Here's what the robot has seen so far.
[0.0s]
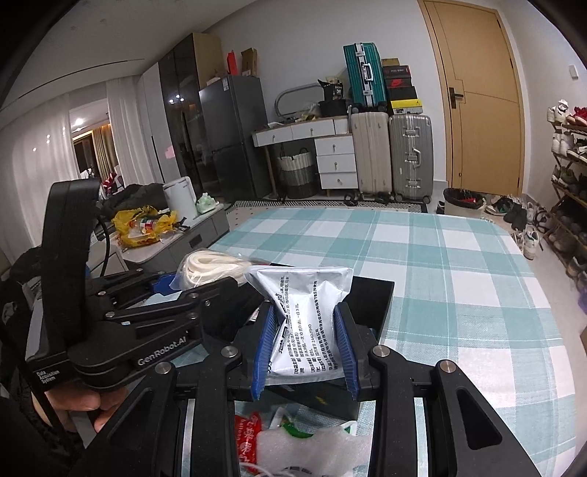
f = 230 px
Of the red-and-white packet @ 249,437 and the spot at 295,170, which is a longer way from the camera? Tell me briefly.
My answer is the spot at 295,170.
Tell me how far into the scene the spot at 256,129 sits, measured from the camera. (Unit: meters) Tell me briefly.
It's roughly 2.13 metres from the lens.
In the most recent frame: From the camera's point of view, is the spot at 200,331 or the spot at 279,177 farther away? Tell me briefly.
Farther: the spot at 279,177
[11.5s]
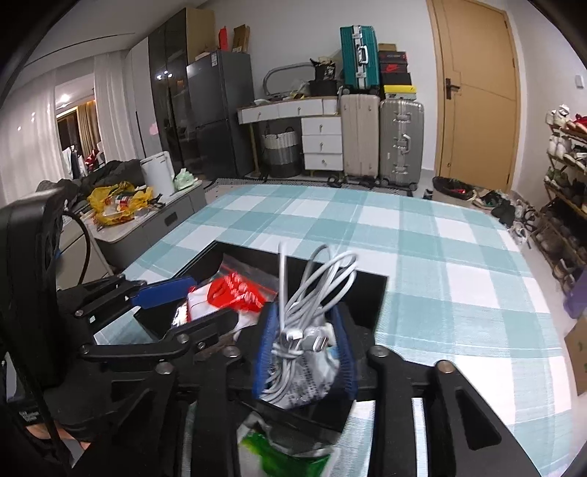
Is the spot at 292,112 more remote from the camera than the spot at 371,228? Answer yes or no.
yes
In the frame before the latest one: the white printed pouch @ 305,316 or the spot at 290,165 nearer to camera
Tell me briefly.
The white printed pouch @ 305,316 is in front.
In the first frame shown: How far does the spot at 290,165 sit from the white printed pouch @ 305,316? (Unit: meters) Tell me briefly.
Estimated: 2.08 metres.
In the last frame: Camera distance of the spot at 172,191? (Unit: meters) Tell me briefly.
0.95 metres.
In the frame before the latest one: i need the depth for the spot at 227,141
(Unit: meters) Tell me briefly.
2.10 metres, roughly.
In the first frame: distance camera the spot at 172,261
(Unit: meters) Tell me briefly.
Around 0.88 metres.
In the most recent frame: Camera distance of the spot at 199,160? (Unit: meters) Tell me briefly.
I'd say 2.37 metres.
